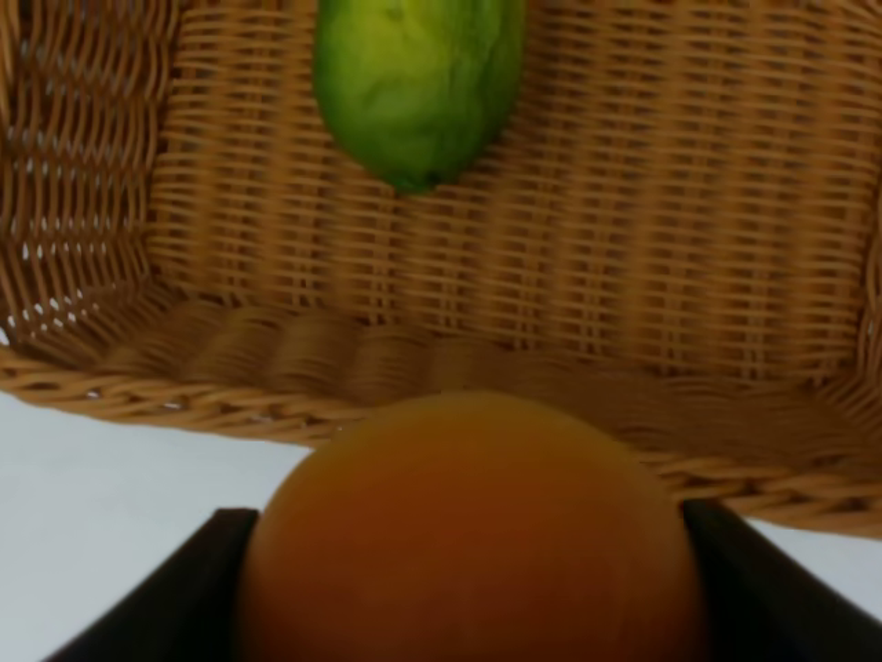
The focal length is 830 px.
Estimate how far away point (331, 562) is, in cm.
9.1
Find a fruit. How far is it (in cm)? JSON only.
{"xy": [478, 527], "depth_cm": 9.0}
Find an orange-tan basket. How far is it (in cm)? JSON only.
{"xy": [653, 265], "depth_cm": 27.5}
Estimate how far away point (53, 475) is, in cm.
29.4
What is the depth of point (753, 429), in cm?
24.0
